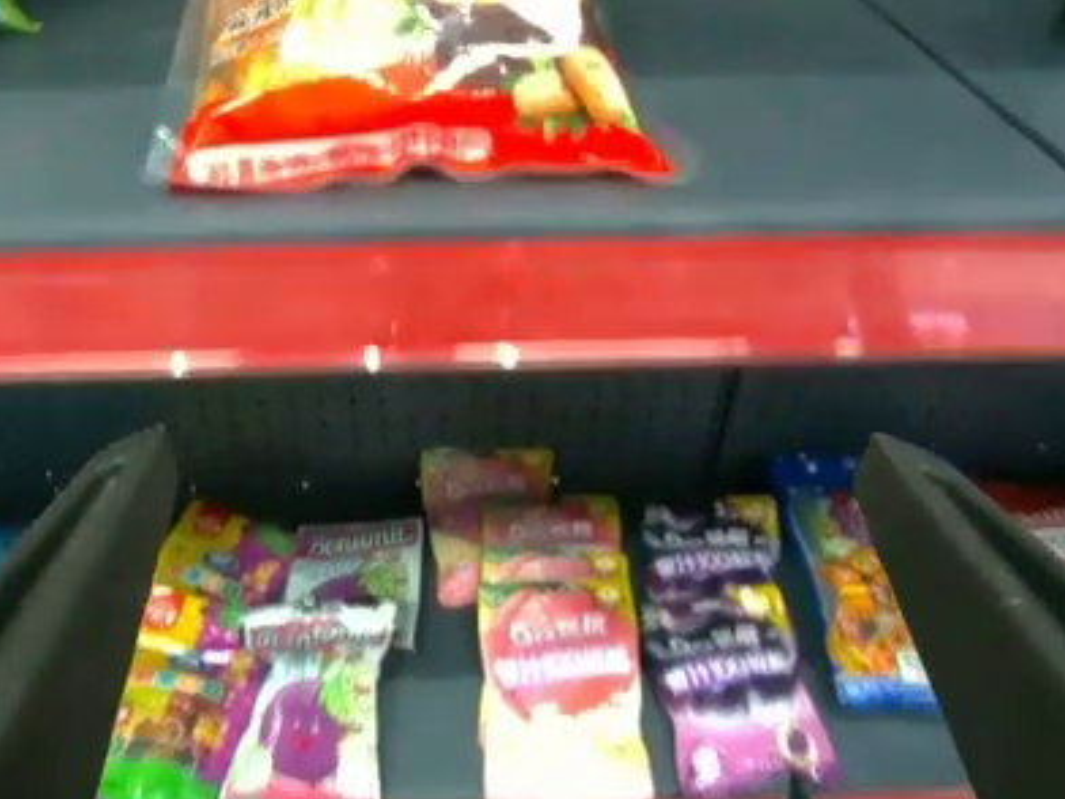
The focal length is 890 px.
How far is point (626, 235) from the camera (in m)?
0.294
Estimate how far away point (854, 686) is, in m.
0.622
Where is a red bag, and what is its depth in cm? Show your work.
Position in the image: (400, 96)
Opposite edges: (169, 95), (631, 95)
Size in pixels = 631 - 169 = 462 px
Physical size ≈ 17.1 cm
Depth = focal length × physical size / size in pixels = 890 × 17.1 / 462 = 32.9 cm
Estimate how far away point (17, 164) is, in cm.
33.8
